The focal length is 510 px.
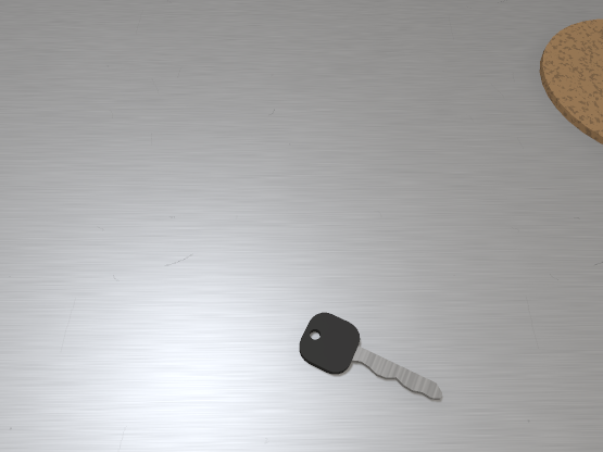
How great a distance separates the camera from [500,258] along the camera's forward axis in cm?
21.3

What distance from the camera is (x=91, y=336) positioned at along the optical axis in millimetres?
190

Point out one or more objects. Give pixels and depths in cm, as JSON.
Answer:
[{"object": "coaster", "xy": [602, 82], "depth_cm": 26.5}, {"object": "key", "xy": [347, 350], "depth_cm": 18.7}]

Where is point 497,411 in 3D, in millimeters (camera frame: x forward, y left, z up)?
(181, -68, -65)

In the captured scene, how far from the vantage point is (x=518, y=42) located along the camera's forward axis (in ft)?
0.94

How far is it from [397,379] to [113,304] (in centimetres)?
10.9

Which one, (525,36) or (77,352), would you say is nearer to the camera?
(77,352)

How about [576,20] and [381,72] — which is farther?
[576,20]

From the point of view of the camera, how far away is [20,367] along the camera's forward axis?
0.18 metres

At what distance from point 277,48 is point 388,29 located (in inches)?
2.55

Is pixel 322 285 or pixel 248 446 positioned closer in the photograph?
pixel 248 446

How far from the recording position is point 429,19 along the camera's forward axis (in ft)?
0.96

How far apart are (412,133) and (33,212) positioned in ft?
0.57

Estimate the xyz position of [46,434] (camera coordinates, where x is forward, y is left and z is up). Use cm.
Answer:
(17.2, 8.5, -6.9)

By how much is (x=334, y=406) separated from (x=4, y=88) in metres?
0.22

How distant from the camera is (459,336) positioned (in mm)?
195

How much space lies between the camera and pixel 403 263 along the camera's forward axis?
0.21 meters

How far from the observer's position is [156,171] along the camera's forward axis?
0.754 ft
